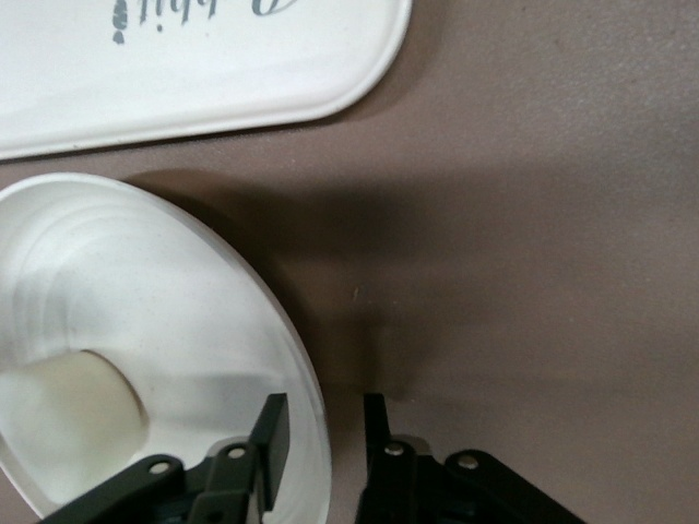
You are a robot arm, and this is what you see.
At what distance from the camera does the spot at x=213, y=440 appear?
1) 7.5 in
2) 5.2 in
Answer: 1
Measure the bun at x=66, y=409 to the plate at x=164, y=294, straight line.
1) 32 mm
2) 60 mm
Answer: 2
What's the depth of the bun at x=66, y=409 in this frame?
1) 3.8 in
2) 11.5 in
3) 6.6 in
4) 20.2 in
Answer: 3
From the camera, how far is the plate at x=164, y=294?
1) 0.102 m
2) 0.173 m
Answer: 2
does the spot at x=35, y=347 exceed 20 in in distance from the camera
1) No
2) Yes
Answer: 1
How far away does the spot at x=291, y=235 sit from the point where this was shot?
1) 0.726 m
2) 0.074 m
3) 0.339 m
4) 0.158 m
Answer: 4
